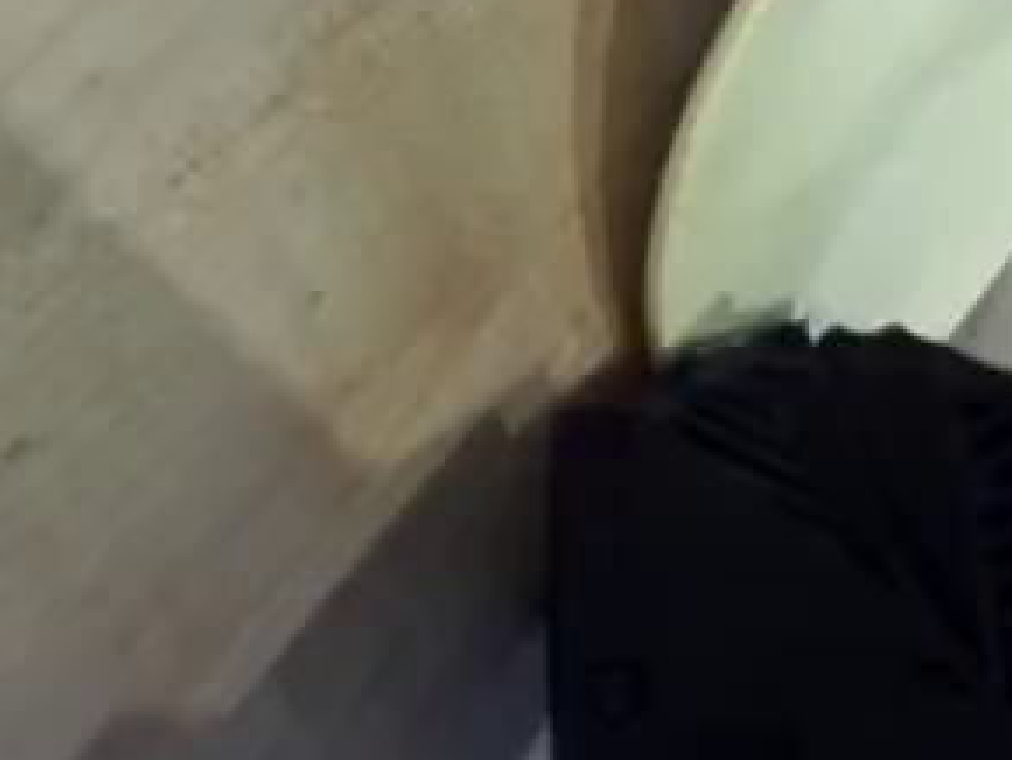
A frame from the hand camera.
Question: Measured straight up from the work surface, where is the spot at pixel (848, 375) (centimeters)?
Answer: 4.1 cm

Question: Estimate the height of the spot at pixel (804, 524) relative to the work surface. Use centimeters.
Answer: 4.7 cm

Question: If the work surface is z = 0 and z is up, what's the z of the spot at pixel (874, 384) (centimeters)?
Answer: 4.4 cm

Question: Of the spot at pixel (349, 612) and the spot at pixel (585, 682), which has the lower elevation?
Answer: the spot at pixel (349, 612)

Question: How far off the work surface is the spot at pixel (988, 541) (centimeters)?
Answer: 6.1 cm

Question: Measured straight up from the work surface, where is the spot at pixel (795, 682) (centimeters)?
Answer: 5.3 cm

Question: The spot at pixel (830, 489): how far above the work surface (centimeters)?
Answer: 4.7 cm

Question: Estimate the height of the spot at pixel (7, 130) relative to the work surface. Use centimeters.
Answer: 0.0 cm

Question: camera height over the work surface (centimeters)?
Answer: 8.6 cm

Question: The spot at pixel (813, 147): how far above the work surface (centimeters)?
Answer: 2.8 cm

